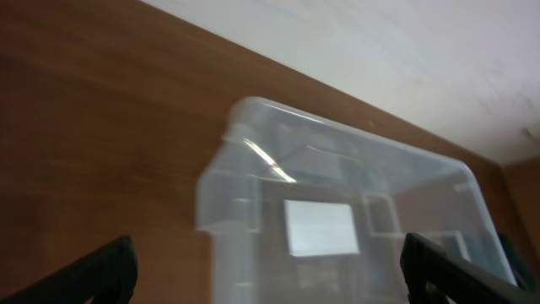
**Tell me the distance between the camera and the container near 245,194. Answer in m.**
around 0.184 metres

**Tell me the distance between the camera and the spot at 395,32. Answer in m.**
around 0.421 metres

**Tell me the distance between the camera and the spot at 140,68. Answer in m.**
around 0.332 metres

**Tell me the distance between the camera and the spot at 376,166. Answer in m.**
around 0.350 metres

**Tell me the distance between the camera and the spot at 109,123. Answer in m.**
around 0.289 metres

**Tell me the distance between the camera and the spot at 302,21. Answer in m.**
around 0.404 metres

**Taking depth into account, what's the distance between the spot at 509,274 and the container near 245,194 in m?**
around 0.381 metres

